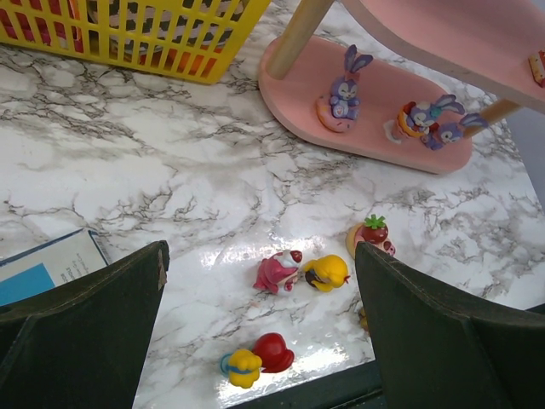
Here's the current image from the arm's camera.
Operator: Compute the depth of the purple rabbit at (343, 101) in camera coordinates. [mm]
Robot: 435 mm.
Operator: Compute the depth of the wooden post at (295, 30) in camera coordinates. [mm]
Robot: 372 mm.
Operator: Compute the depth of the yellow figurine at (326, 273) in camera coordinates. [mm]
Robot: 357 mm.
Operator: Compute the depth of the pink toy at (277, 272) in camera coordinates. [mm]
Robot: 331 mm.
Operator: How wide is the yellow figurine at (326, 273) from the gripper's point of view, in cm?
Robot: 3.6 cm.
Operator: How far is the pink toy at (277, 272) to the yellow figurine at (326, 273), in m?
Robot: 0.059 m.
